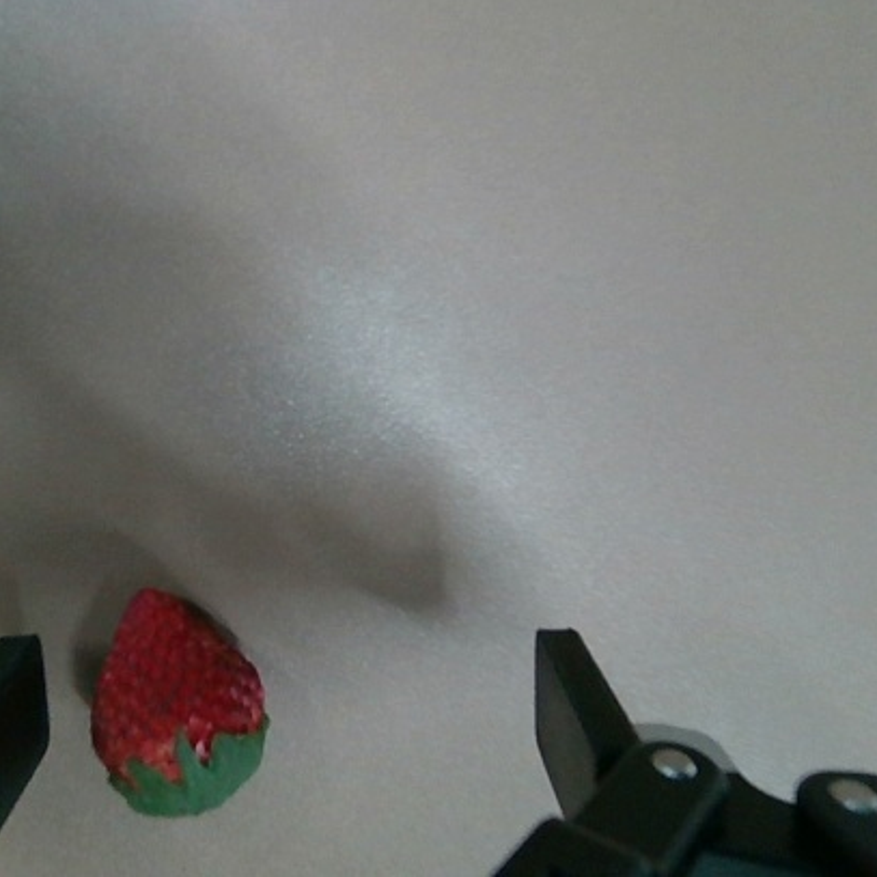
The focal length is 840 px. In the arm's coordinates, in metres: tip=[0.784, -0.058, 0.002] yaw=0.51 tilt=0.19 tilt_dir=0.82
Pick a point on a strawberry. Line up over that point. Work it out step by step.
Strawberry: at (177, 720)
Spot straight below the gripper: (291, 660)
Error right in the image ≈ -0.021 m
Error up in the image ≈ 0.001 m
Image right, in the arm's axes = (cos(yaw), sin(yaw)) = (cos(0.51), sin(0.51)) = (0.873, 0.488)
Image up, in the arm's axes = (-sin(yaw), cos(yaw)) = (-0.488, 0.873)
Move = error right * image right + error up * image up = -0.021 * (0.873, 0.488) + 0.001 * (-0.488, 0.873) = (-0.019, -0.009) m
Goal = tip + move = (0.784, -0.058) + (-0.019, -0.009) = (0.765, -0.067) m
Distance to move = sqrt((-0.019)^2 + (-0.009)^2) = 0.021 m
Lined up to begin with (within 0.02 m)? 0.021 >= 0.02, so no
